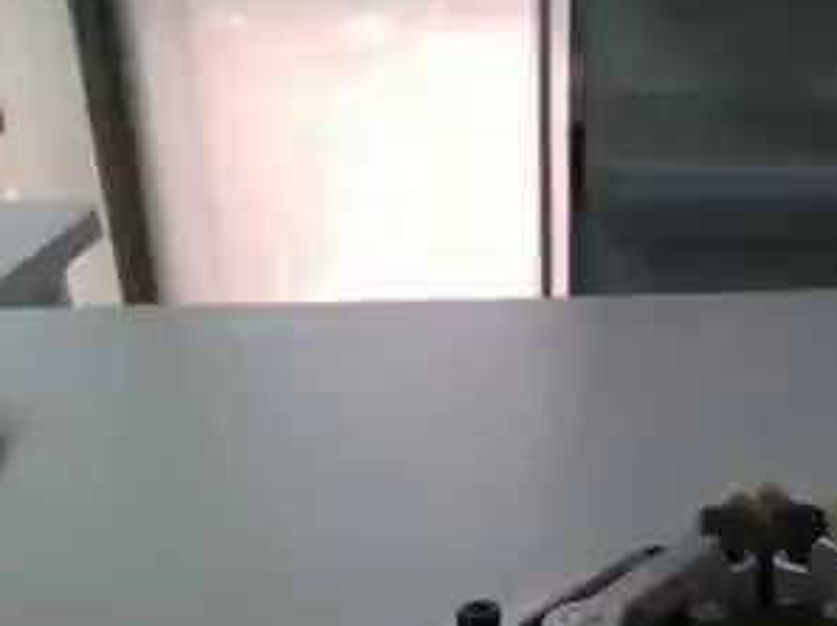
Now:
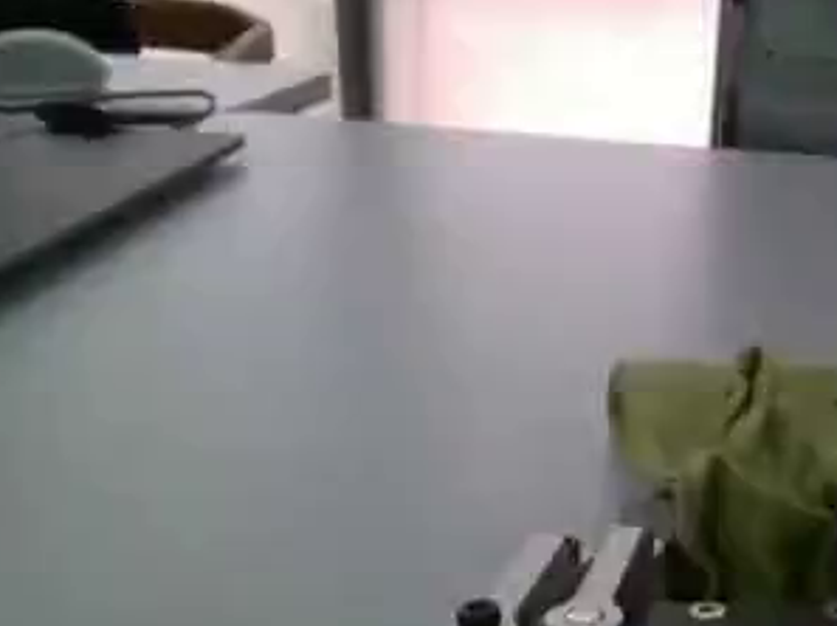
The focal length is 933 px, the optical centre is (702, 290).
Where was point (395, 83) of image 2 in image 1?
[165, 140]
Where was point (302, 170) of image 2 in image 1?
[93, 432]
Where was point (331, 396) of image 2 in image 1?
out of view
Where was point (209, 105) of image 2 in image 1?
out of view
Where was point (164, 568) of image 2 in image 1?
out of view
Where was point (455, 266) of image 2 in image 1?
out of view
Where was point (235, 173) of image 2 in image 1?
out of view
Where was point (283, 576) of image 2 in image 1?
out of view
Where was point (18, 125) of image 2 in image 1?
out of view
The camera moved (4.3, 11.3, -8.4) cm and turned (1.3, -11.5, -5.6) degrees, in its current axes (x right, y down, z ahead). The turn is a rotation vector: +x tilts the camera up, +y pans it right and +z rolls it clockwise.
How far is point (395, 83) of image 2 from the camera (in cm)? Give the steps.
Same point in image 1: (165, 140)
Lens distortion: small
Without the rotation = (165, 140) rotated by (-1.3, 11.5, 5.6) degrees = (407, 135)
Shift in y = 135 - 83 = 52 px
Pixels from centre = 135 - 290 = -155 px
Depth = (focal length * move down - pixels from centre * move ahead) / shift = (933 * 11.3 - (-155) * (-8.4)) / 52 = (10542.9 - 1302) / 52 = 9240.9 / 52 = 177.7 cm
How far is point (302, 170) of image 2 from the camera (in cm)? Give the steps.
Same point in image 1: (93, 432)
Lens distortion: small
Without the rotation = (93, 432) rotated by (-1.3, 11.5, 5.6) degrees = (320, 393)
Shift in y = 393 - 170 = 223 px
Pixels from centre = 393 - 290 = 103 px
Depth = (focal length * move down - pixels from centre * move ahead) / shift = (933 * 11.3 - 103 * (-8.4)) / 223 = (10542.9 - (-865.2)) / 223 = 11408.1 / 223 = 51.2 cm
